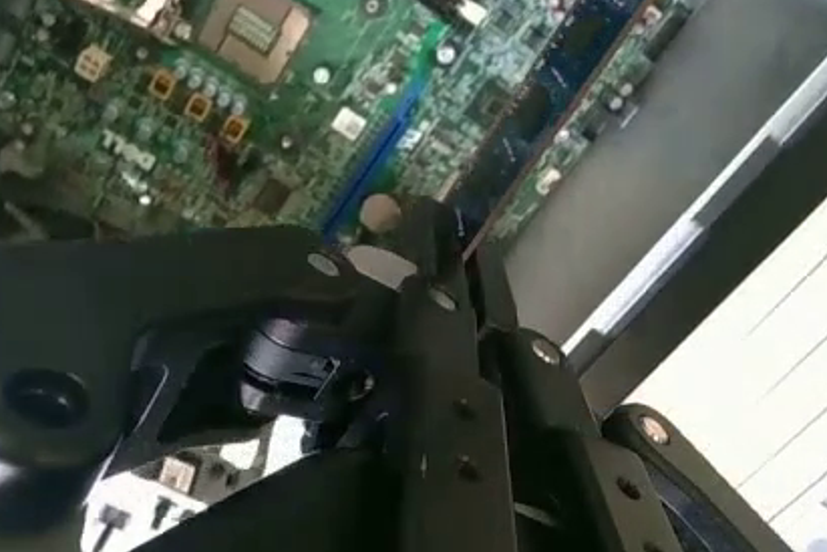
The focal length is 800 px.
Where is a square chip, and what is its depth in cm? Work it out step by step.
Location: (256, 25)
Edge pixels: (214, 1), (295, 51)
Span in the image = sqrt((295 - 214)**2 + (51 - 1)**2) = 95 px
Real span ~ 4.0 cm
Depth = focal length * real span / span in the image = 800 * 4.0 / 95 = 33.7 cm
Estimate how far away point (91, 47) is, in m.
0.354
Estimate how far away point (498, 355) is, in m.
0.120
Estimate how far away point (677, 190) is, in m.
0.289
